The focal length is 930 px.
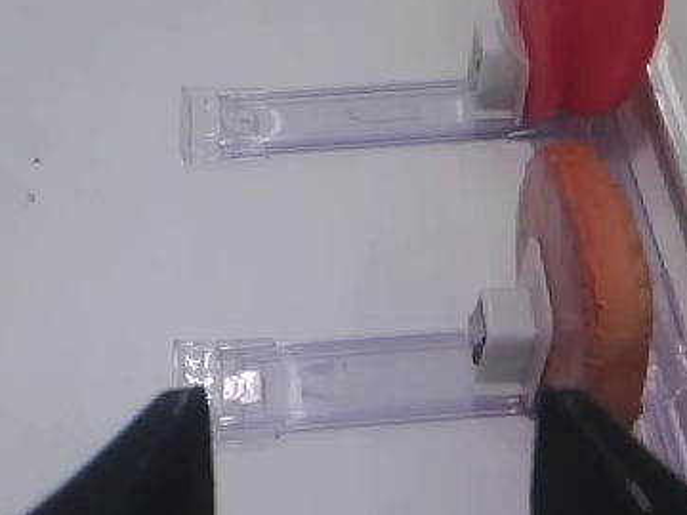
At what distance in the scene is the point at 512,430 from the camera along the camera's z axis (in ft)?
1.107

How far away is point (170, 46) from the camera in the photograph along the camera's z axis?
459mm

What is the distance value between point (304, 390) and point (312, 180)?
10.1cm

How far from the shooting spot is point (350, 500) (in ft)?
1.075

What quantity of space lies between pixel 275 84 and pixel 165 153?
0.063 m

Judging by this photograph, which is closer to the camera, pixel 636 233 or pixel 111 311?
pixel 636 233

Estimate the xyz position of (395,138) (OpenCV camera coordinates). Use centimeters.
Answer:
(2.4, -5.4, 41.8)

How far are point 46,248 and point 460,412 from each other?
0.611 ft

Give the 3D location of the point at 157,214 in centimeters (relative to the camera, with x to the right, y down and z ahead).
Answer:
(-8.0, -1.9, 40.4)

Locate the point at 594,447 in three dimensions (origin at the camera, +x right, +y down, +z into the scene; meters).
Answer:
(0.026, 0.020, 0.098)

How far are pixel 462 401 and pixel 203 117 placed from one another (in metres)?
0.183

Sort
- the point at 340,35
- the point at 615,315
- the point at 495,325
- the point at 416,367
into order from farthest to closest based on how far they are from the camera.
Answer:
1. the point at 340,35
2. the point at 416,367
3. the point at 495,325
4. the point at 615,315

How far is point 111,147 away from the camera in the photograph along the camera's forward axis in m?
0.426

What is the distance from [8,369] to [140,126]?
0.413ft

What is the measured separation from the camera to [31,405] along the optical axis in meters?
0.360

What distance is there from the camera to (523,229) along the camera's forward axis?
0.334 metres

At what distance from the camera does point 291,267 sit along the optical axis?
0.384 meters

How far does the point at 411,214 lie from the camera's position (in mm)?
396

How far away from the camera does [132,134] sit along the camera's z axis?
430mm

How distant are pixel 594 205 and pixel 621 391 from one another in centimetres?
5.4

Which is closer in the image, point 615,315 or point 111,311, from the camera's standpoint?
point 615,315

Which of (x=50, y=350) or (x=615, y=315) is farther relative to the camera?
(x=50, y=350)

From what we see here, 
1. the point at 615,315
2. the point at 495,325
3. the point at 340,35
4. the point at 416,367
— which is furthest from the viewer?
the point at 340,35
